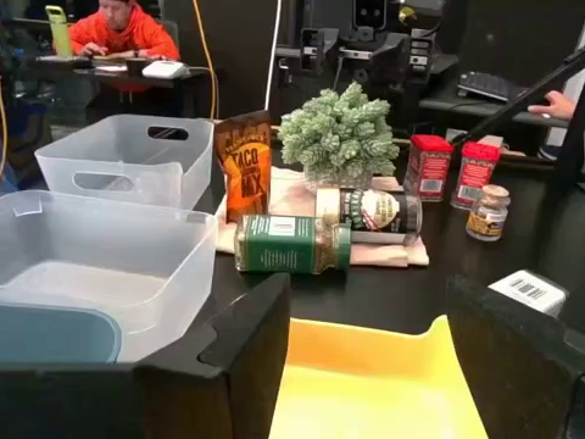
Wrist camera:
Q1. Find any boxes. Give the pixel, then the depth in mm. If it isn't there, say N/A.
A1. (429, 168), 537 mm

